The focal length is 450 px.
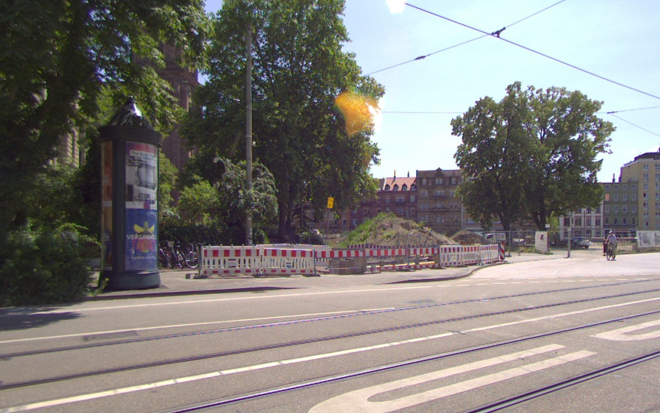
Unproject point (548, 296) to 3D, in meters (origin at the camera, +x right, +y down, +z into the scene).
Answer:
(5.11, 2.01, 10.24)

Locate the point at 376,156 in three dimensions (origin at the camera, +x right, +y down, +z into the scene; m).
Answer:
(3.68, -3.71, 35.58)

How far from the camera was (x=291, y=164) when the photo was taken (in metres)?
29.6

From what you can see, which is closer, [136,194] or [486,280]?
[136,194]

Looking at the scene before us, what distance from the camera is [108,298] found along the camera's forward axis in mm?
11123

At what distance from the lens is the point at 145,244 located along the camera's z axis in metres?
13.0

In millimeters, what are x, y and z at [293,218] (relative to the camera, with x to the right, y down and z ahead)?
(-3453, 1118, 43179)

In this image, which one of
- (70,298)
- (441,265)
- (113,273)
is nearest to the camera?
(70,298)

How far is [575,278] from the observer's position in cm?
1454

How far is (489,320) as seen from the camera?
24.5ft

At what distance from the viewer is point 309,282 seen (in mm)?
14689

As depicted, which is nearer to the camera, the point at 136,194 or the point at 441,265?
the point at 136,194

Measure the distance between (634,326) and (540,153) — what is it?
164ft

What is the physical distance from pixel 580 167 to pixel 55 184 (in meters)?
56.9

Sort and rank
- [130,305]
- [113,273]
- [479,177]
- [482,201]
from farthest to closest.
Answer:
[479,177] → [482,201] → [113,273] → [130,305]

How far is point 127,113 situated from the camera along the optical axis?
43.1 feet

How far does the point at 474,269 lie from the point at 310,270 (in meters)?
7.54

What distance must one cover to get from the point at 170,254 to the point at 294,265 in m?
5.95

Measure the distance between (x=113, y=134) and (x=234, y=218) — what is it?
1194 cm

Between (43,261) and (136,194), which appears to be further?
(136,194)

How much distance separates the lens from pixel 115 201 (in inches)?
495

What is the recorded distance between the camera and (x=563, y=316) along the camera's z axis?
7.84 m

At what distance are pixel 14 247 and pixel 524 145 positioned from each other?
51811 millimetres
